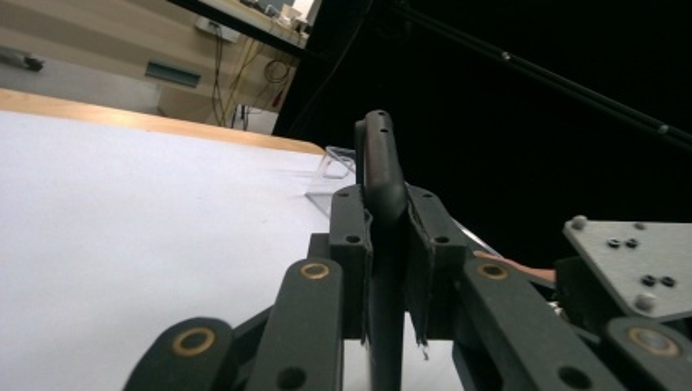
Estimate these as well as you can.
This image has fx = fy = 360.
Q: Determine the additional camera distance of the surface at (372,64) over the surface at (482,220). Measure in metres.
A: 0.28 meters
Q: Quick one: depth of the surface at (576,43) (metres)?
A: 1.09 meters
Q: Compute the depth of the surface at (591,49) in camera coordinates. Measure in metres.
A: 1.07 meters
